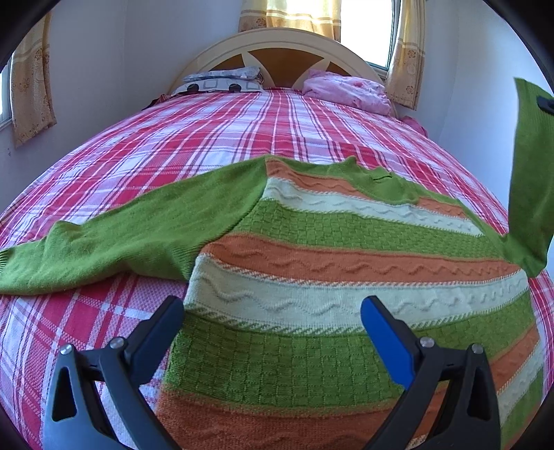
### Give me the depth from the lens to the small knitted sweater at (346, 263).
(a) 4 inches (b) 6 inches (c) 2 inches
b

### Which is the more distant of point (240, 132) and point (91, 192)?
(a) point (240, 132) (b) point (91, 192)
a

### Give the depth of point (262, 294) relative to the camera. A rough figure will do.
5 inches

